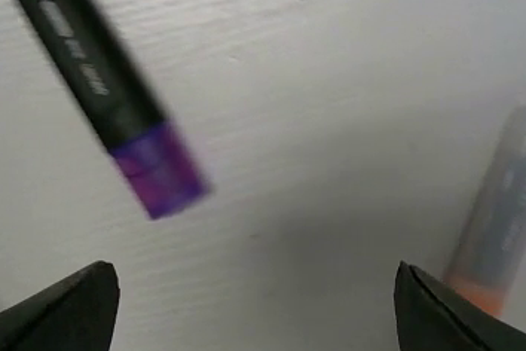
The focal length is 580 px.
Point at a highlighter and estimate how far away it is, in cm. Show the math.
Pixel: (138, 137)
Edge pixels: (79, 106), (136, 69)
Size in the image = √((136 - 79)² + (106 - 69)²) = 68 px
Actual size ≈ 2.6 cm
Depth = focal length · actual size / size in the image = 580 · 2.6 / 68 = 22.2 cm
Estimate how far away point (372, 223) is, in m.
0.25
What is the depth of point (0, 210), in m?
0.25
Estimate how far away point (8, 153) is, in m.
0.24
